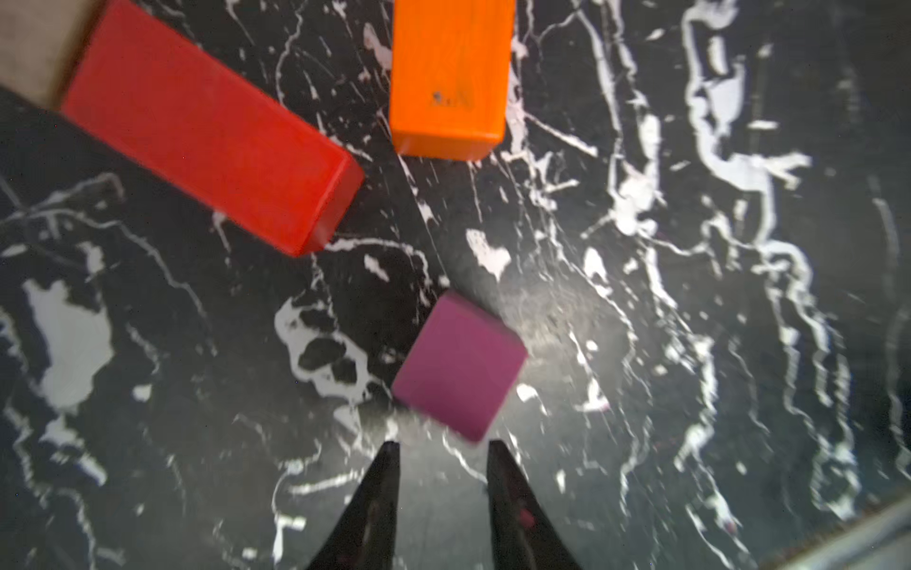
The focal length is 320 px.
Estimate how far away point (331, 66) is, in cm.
9.8
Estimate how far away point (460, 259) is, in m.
0.11
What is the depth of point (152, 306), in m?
0.10
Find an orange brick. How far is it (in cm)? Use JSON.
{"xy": [450, 38], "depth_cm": 7.3}
